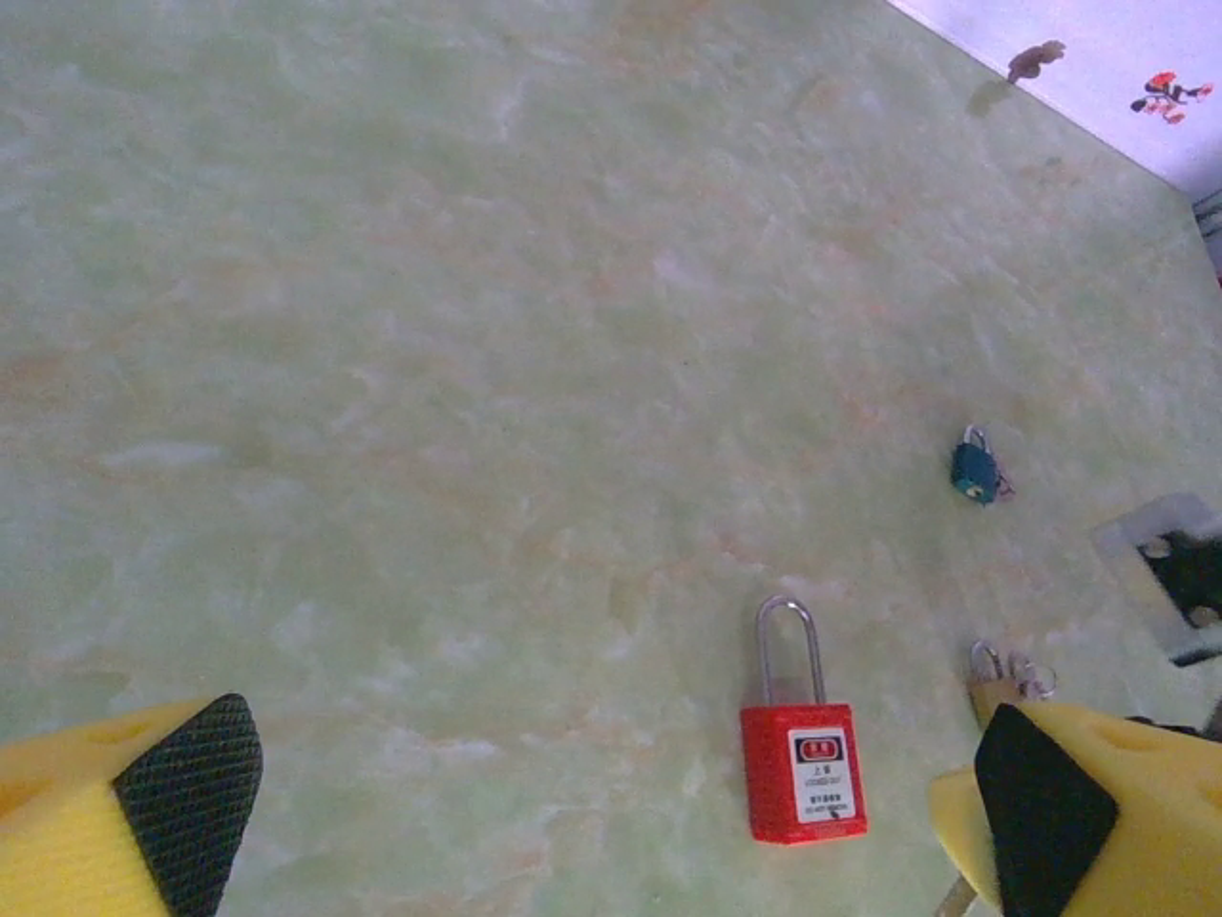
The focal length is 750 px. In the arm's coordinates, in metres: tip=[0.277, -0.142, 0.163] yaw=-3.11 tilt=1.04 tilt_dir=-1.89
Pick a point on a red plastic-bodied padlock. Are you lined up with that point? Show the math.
Red plastic-bodied padlock: pixel (799, 746)
Spot straight below the gripper: (358, 752)
Gap right in the image ≈ 0.146 m
Gap up in the image ≈ 0.007 m
Image right, in the arm's axes = (cos(yaw), sin(yaw)) = (cos(-3.11), sin(-3.11)) = (-1.000, -0.032)
Image up, in the arm's axes = (-sin(yaw), cos(yaw)) = (0.032, -1.000)
Move = gap right * image right + gap up * image up = 0.146 * (-1.000, -0.032) + 0.007 * (0.032, -1.000) = (-0.146, -0.012) m
New position = tip + move = (0.277, -0.142) + (-0.146, -0.012) = (0.131, -0.154) m
Distance to move = sqrt((-0.146)^2 + (-0.012)^2) = 0.146 m
Lined up (within 0.02 m)? 0.146 >= 0.02, so no
